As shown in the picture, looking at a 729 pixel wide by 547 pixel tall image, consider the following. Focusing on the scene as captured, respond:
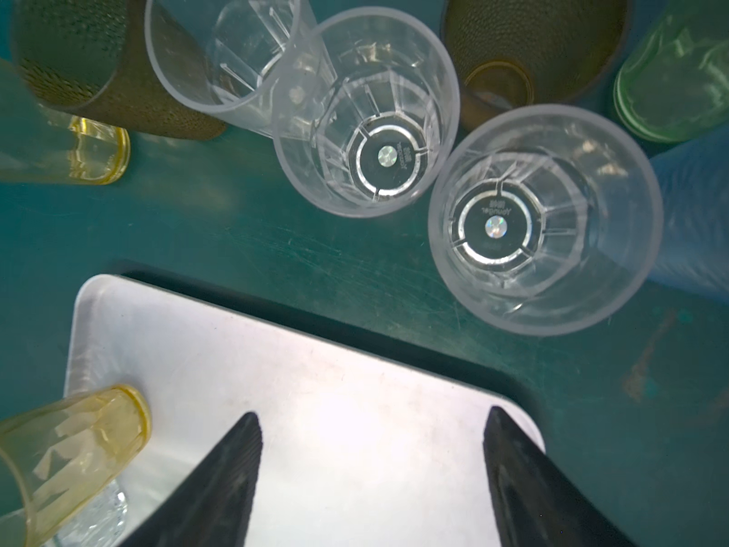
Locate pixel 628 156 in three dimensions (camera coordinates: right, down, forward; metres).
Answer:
(0.099, -0.041, 0.112)

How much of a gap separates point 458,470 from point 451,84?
0.228 meters

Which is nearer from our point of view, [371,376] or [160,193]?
[371,376]

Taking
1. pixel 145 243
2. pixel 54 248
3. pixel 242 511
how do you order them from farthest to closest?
1. pixel 54 248
2. pixel 145 243
3. pixel 242 511

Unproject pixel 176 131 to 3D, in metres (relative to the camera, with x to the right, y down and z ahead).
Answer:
(-0.129, -0.091, 0.204)

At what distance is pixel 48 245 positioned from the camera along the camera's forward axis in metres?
0.287

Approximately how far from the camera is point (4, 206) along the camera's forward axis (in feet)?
0.967

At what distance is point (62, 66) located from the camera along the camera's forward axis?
0.522 feet

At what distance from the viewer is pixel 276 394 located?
249 mm

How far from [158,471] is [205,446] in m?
0.056

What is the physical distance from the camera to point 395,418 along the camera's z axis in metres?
0.230

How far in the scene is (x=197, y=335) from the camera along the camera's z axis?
259 millimetres

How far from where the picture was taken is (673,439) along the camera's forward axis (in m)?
0.196

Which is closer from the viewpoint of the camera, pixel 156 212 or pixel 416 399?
pixel 416 399

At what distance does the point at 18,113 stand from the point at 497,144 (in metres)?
0.281

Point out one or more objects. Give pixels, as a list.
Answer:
- clear tumblers (541,218)

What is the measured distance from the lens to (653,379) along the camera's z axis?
195 millimetres

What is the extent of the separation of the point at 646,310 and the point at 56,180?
421 millimetres
